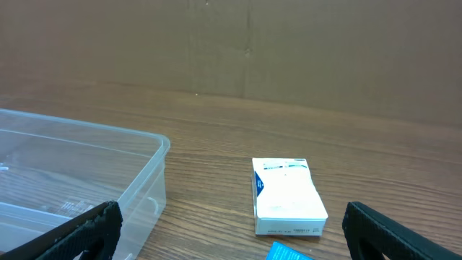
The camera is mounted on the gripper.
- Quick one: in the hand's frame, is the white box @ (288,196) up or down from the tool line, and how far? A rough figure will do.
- 0.12 meters down.
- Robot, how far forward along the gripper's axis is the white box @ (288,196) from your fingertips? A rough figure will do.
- 0.15 meters.
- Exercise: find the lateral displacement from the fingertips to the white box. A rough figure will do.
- 0.07 meters right.
